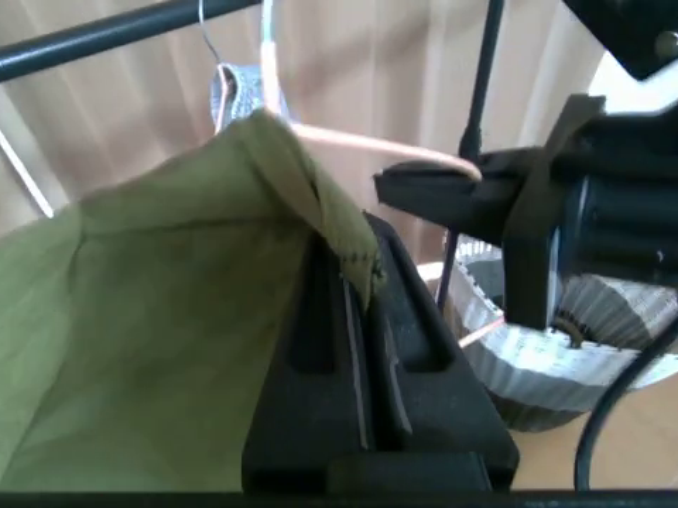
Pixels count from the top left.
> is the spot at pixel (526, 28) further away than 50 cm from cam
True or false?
true
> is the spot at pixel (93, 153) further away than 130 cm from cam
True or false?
false
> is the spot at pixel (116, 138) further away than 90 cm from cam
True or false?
false
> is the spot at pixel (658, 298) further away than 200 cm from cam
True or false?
false
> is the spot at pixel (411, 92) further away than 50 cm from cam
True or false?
true
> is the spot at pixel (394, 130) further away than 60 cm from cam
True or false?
true
